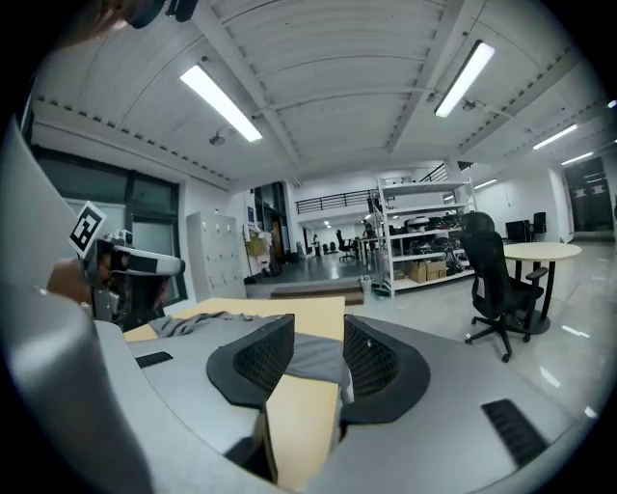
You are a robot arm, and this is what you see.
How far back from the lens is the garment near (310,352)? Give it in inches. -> I'd estimate 14.1 in.
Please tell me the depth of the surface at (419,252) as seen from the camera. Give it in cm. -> It's roughly 217.1 cm from the lens.
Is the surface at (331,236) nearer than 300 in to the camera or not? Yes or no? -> yes
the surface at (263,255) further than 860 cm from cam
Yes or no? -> no
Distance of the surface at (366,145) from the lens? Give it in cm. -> Close to 247.5 cm.
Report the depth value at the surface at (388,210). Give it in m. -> Close to 2.158 m.
